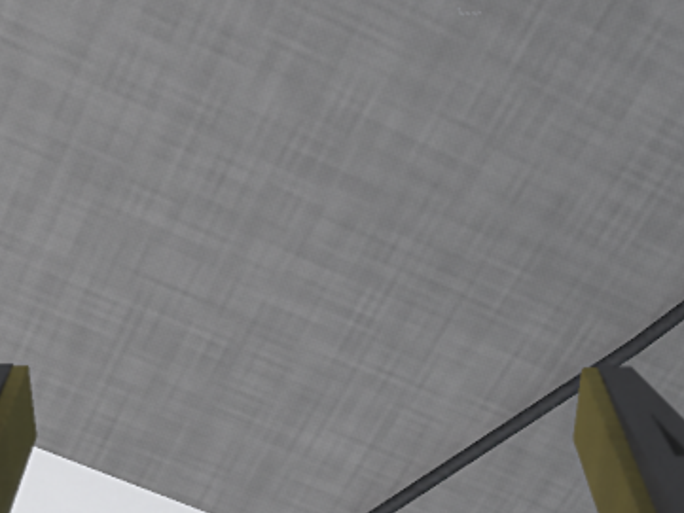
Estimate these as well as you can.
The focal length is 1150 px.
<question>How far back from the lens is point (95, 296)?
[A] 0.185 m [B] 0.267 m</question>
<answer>B</answer>
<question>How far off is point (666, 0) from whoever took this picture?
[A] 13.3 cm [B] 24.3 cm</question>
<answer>B</answer>
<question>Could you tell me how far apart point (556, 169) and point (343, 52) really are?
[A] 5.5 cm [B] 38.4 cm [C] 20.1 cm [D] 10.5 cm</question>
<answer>A</answer>
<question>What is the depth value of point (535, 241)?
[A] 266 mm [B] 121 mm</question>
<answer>A</answer>
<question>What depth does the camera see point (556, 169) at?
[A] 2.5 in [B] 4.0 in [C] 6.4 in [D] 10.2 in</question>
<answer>D</answer>
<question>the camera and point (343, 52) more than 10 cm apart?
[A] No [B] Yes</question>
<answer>B</answer>
